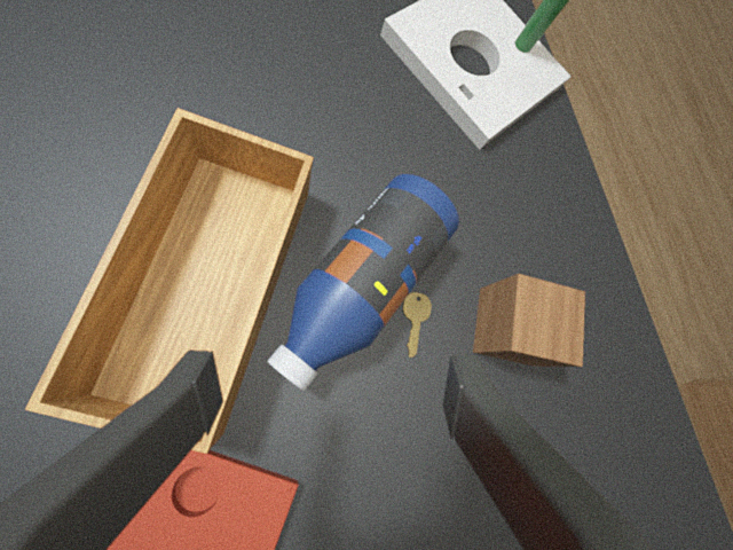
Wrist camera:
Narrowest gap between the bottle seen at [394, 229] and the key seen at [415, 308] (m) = 0.014
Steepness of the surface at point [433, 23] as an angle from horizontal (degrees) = 0
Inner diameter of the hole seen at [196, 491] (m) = 0.028
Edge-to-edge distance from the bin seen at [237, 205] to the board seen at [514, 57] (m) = 0.157
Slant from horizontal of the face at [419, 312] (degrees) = 0
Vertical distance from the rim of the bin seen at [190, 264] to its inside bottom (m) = 0.051
